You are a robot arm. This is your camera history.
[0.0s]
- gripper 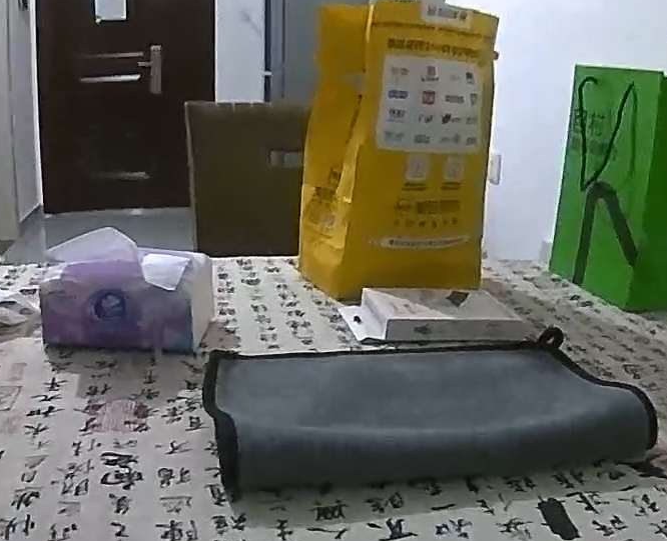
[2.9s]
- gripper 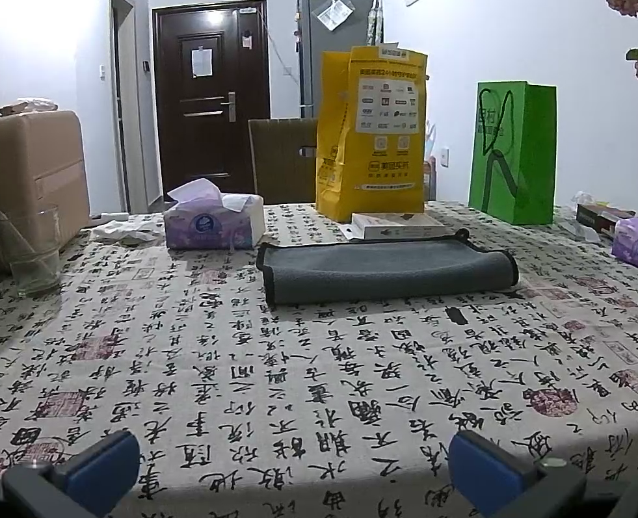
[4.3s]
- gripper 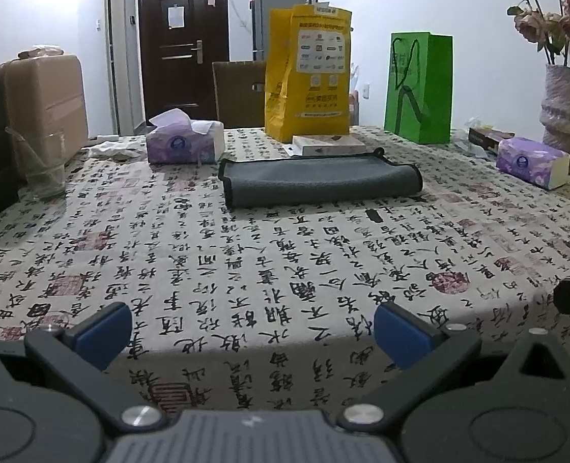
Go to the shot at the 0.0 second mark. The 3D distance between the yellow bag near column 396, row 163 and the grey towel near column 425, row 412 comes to 31.4 centimeters.
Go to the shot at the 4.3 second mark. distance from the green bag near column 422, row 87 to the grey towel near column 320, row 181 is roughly 47.0 centimeters
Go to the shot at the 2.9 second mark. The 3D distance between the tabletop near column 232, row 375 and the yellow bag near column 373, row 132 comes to 54.3 centimeters.
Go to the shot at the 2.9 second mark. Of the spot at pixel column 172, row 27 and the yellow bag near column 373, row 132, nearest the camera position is the yellow bag near column 373, row 132.
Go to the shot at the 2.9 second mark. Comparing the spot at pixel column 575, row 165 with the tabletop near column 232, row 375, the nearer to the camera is the tabletop near column 232, row 375.
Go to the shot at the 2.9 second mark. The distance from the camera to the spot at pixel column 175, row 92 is 465.3 centimeters.
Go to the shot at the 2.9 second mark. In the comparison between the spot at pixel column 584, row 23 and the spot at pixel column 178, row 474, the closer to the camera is the spot at pixel column 178, row 474.
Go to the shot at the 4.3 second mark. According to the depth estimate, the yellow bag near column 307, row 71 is 75.1 centimeters from the camera.
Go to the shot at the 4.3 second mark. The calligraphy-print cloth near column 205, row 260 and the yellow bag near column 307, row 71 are 53.4 centimeters apart.
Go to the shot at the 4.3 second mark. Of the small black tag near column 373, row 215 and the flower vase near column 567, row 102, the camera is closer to the small black tag.
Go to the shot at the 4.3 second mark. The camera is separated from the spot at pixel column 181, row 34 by 426.3 centimeters.
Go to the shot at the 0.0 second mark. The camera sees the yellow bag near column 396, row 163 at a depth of 72.4 centimeters.
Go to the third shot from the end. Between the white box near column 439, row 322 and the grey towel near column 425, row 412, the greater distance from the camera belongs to the white box.
